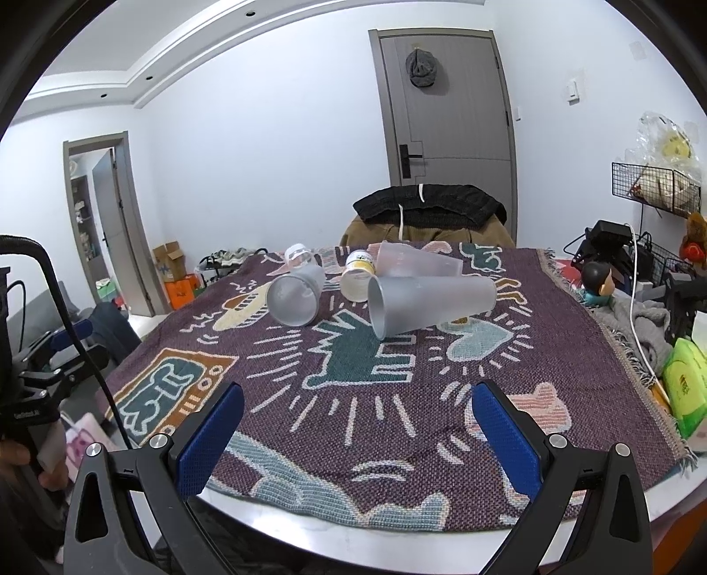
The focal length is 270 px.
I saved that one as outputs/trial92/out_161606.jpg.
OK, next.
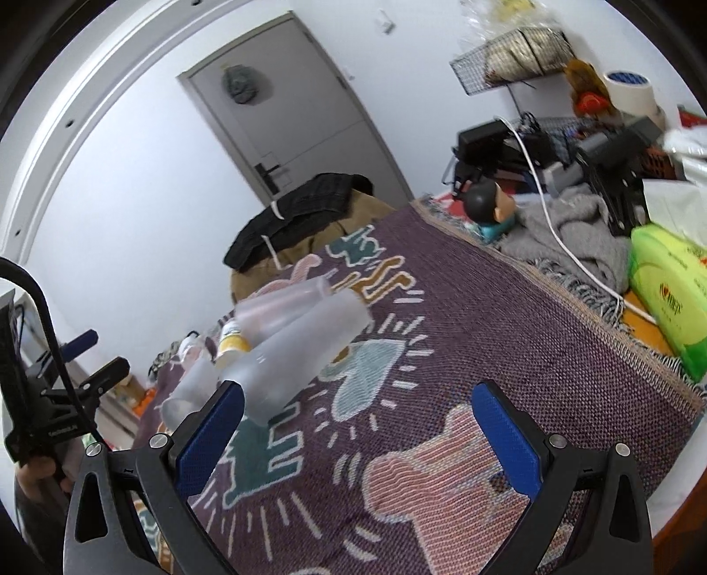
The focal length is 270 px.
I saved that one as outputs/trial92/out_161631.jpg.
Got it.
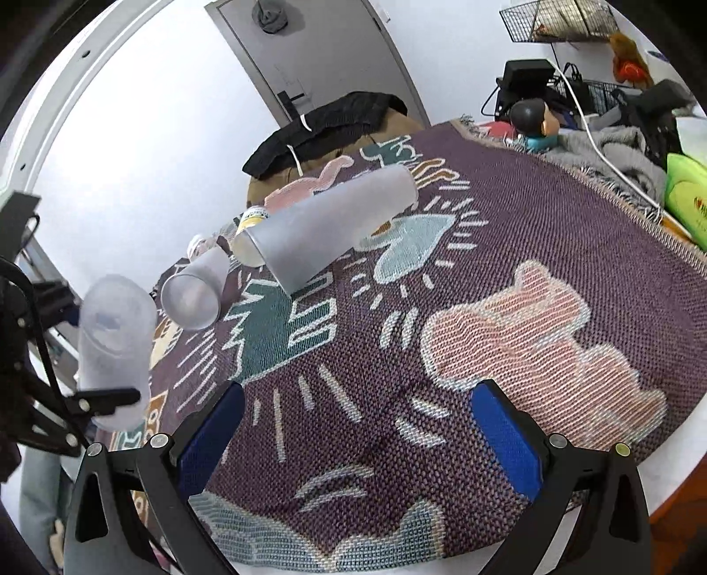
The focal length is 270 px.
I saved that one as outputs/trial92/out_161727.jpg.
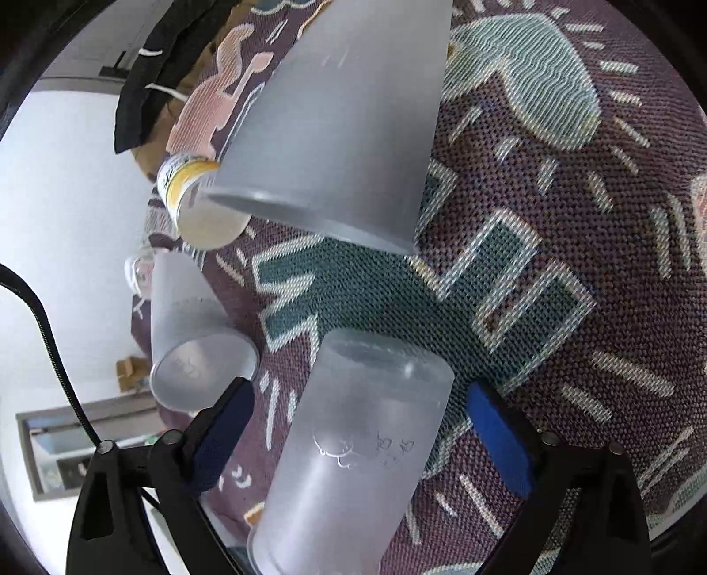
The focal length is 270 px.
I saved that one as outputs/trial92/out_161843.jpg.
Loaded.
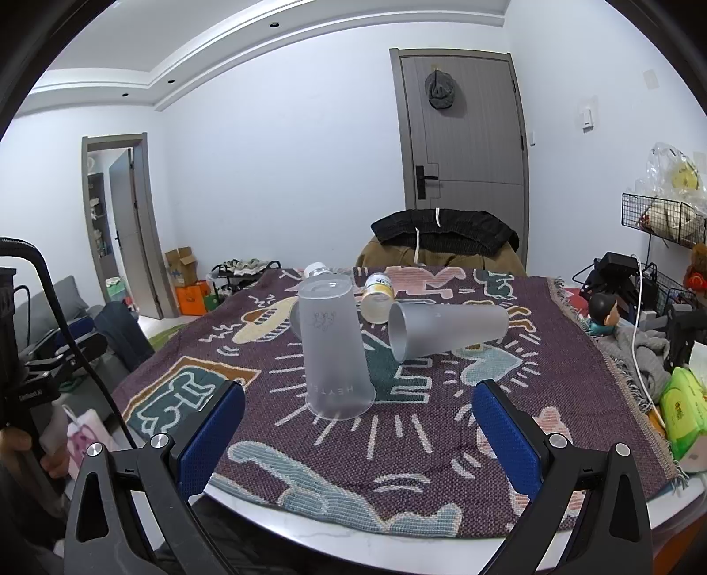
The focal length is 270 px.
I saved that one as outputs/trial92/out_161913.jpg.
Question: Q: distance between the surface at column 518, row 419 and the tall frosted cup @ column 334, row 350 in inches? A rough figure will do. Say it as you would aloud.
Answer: Eight inches

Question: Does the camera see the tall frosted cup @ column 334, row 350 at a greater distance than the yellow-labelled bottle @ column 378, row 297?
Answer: No

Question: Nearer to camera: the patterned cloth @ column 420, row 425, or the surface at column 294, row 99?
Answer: The patterned cloth @ column 420, row 425

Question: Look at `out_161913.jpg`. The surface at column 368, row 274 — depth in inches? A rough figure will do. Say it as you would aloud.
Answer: Twenty-eight inches

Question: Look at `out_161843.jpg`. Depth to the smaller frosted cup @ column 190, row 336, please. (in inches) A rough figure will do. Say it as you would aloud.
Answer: Six inches

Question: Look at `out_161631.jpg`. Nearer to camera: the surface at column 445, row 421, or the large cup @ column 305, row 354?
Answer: The surface at column 445, row 421

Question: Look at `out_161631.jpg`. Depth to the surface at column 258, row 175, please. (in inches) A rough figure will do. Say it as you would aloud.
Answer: Sixty inches

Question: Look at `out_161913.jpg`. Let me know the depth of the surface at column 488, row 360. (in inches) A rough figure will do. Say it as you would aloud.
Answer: Fourteen inches

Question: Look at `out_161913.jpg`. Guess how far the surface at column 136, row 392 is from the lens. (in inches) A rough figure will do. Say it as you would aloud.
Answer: Thirteen inches

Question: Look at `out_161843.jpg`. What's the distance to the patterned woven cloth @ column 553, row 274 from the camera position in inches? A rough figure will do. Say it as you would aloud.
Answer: Three inches

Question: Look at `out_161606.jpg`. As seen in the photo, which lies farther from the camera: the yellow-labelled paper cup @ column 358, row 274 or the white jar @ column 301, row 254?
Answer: The white jar

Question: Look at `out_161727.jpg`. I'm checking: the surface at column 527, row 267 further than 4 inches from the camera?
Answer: Yes

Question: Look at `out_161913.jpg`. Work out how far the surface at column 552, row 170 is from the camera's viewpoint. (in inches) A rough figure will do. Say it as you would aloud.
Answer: Forty-three inches

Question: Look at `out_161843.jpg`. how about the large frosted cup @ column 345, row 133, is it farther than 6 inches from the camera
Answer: No

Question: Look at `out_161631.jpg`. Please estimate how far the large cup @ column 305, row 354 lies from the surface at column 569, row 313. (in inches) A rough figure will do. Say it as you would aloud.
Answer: Eleven inches

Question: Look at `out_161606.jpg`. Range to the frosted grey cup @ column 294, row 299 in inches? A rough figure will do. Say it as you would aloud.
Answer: Seventeen inches

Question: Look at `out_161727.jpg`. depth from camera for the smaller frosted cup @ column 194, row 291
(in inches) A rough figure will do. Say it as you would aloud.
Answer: Twelve inches

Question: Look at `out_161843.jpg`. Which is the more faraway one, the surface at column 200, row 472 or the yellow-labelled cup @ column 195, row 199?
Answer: The yellow-labelled cup @ column 195, row 199

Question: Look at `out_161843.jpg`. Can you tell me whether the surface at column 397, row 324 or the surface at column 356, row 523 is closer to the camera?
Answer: The surface at column 356, row 523

